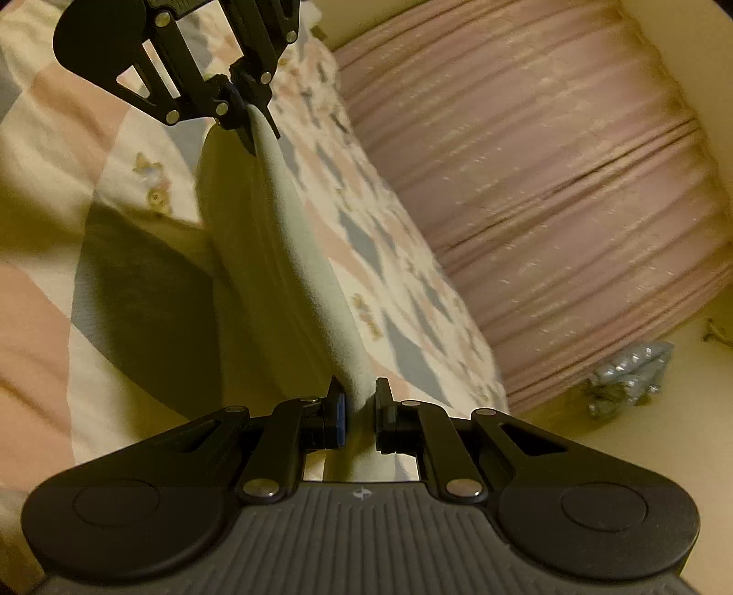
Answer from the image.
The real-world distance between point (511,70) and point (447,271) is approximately four feet.
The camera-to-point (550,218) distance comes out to six feet.
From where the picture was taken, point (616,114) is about five feet away.
